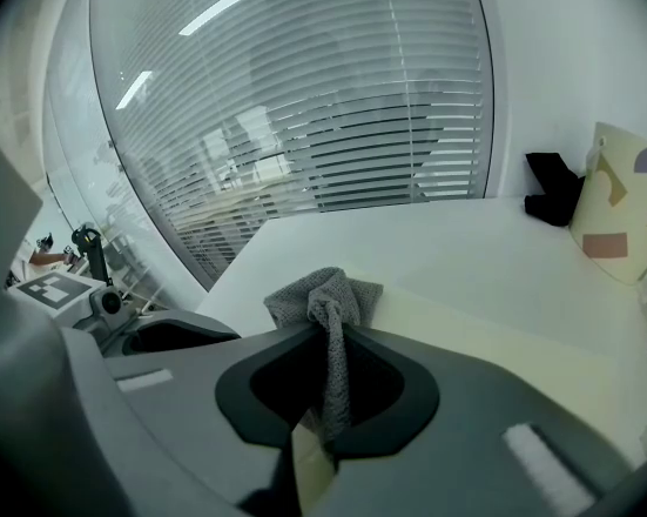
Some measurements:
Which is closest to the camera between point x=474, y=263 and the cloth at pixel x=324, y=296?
the cloth at pixel x=324, y=296
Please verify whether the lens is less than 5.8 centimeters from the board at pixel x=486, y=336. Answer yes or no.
no
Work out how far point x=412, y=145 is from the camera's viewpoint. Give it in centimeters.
~27.3 centimeters
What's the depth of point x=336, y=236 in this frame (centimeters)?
~29.6 centimeters
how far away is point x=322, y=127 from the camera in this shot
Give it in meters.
~0.290 meters
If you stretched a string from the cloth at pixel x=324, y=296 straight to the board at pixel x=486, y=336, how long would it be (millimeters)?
~155 millimeters
